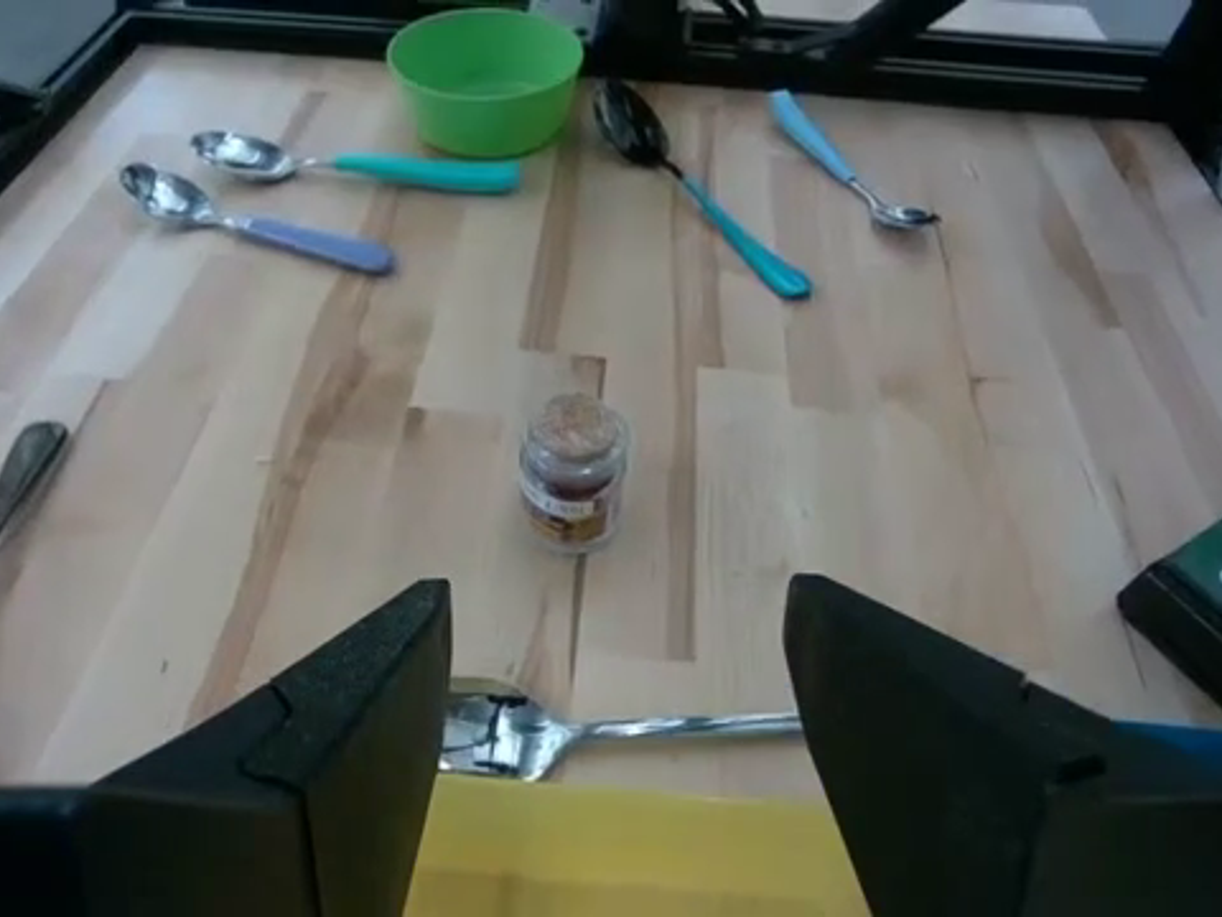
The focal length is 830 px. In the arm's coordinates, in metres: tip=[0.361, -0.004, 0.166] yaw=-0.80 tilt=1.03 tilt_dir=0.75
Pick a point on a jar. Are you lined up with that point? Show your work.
Jar: pixel (571, 477)
Going straight down, the gripper lands at: (569, 907)
Error right in the image ≈ 0.001 m
Error up in the image ≈ 0.129 m
Image right, in the arm's axes = (cos(yaw), sin(yaw)) = (cos(-0.80), sin(-0.80)) = (0.697, -0.717)
Image up, in the arm's axes = (-sin(yaw), cos(yaw)) = (0.717, 0.697)
Move = error right · image right + error up · image up = 0.001 · (0.697, -0.717) + 0.129 · (0.717, 0.697) = (0.093, 0.089) m
New position = tip + move = (0.361, -0.004) + (0.093, 0.089) = (0.454, 0.085) m
Length of the move = √(0.093² + 0.089²) = 0.129 m
Lined up (within 0.02 m)? 0.129 ≥ 0.02, so no
